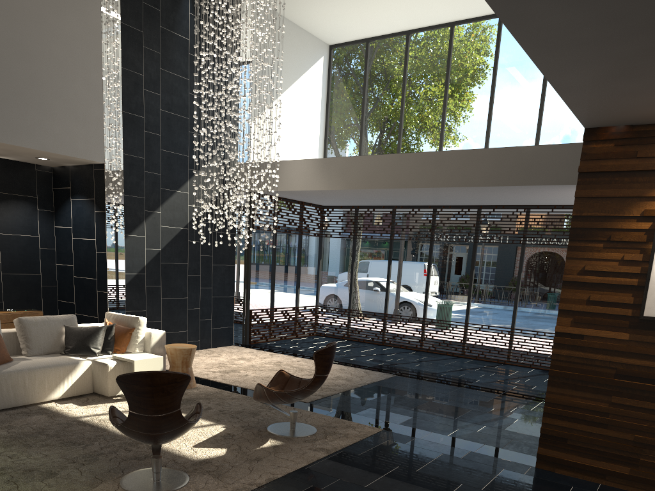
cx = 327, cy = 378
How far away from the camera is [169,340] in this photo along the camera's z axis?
29.7 ft

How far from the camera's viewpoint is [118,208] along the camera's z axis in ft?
25.8

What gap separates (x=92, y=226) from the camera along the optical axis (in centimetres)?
794

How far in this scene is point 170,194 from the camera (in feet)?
28.2

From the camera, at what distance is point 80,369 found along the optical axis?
20.1 ft

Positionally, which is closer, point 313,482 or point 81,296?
point 313,482

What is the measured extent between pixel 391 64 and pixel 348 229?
124 inches

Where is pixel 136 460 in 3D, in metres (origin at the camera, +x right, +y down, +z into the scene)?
(-1.54, 0.67, 4.46)

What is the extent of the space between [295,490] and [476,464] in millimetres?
1741

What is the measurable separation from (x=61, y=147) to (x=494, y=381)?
6838mm

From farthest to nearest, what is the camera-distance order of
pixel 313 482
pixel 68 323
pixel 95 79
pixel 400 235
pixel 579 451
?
1. pixel 400 235
2. pixel 95 79
3. pixel 68 323
4. pixel 579 451
5. pixel 313 482

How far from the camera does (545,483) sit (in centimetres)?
452

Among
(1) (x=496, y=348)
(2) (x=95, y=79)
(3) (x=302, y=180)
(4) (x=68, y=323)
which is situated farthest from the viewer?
(1) (x=496, y=348)

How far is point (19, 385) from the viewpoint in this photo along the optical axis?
5.58 m

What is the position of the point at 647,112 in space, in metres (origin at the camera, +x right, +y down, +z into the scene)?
(2.18, -1.82, 3.77)

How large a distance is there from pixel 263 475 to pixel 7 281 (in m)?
5.99

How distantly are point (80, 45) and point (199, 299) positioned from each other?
3.89 metres

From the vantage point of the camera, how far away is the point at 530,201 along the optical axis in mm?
8901

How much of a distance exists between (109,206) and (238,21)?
3111 millimetres

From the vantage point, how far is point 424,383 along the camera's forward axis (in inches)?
316

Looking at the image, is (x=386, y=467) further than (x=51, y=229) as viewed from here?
No

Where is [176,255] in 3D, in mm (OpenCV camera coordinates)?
(-2427, -1975, 8887)

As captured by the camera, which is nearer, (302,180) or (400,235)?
(302,180)
